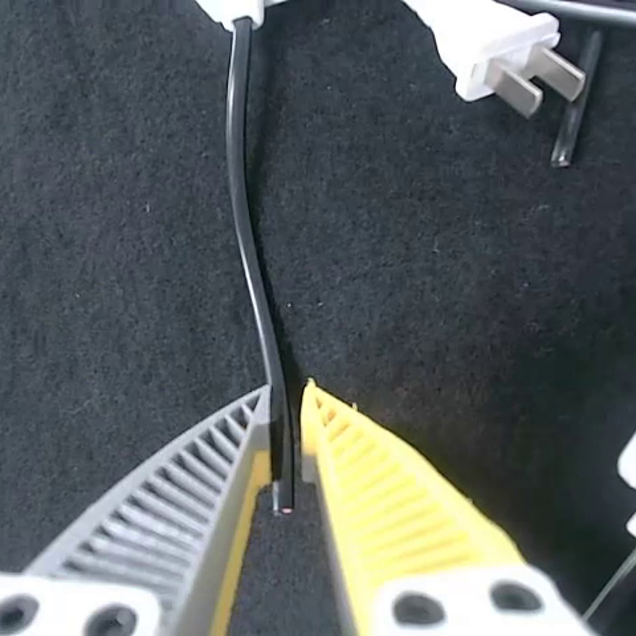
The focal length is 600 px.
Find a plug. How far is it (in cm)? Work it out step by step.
Position in the image: (496, 47)
Edge pixels: (435, 41), (585, 76)
Span in the image = √((585 - 435)² + (76 - 41)²) = 154 px
True span ≈ 2.8 cm
Distance = focal length · true span / span in the image = 600 · 2.8 / 154 = 10.9 cm
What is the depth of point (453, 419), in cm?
11.0
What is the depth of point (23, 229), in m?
0.156
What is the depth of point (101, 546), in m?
0.083
